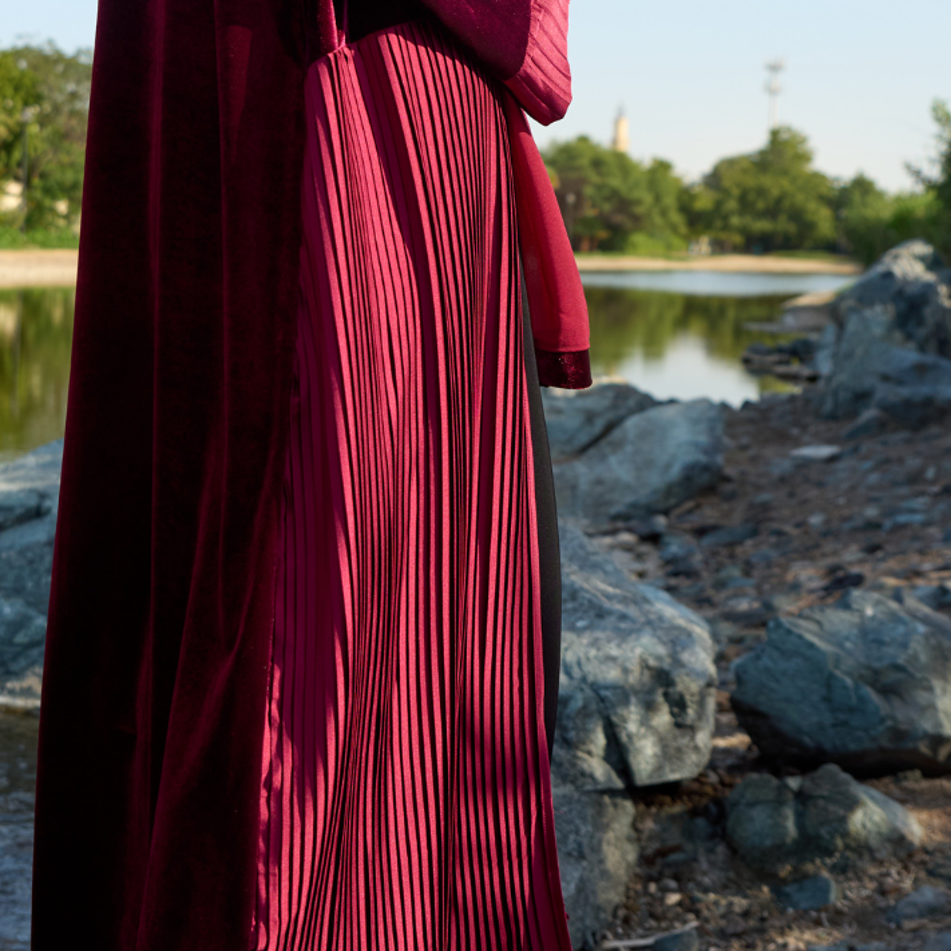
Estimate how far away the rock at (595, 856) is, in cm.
342.6
